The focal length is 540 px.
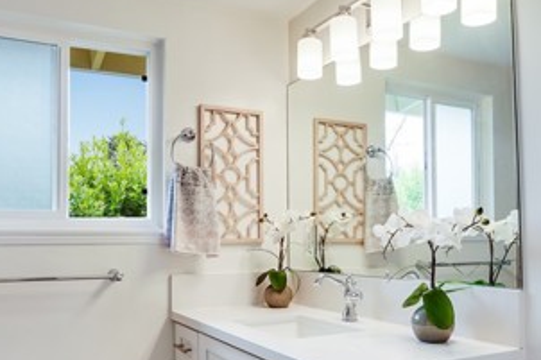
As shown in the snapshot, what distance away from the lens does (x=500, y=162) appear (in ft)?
4.90

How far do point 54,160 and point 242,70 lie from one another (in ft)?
2.90

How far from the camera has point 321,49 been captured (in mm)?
2263

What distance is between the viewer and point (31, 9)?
2.15m

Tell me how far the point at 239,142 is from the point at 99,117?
59 centimetres

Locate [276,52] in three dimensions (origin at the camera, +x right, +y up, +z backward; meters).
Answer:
(0.03, 0.57, -2.57)

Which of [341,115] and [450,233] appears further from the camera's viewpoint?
[341,115]

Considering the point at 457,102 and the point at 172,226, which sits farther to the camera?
the point at 172,226

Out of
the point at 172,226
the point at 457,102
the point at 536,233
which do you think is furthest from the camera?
the point at 172,226

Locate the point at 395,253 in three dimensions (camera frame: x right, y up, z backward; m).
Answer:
(0.44, -0.26, -1.85)

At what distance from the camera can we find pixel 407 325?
5.73 ft

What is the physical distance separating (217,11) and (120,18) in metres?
0.42

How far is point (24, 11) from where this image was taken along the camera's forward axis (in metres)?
2.14

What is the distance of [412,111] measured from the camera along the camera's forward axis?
1.83 m

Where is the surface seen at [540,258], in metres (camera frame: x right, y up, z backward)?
(0.71, -0.21, -1.36)

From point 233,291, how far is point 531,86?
141 cm

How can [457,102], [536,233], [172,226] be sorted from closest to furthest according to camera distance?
[536,233]
[457,102]
[172,226]

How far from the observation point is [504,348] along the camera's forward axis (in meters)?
1.38

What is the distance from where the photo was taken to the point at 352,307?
1890 millimetres

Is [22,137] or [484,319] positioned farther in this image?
[22,137]

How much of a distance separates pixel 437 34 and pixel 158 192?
4.13 ft

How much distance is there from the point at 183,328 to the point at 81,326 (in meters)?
0.39

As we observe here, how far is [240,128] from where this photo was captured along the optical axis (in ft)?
7.95
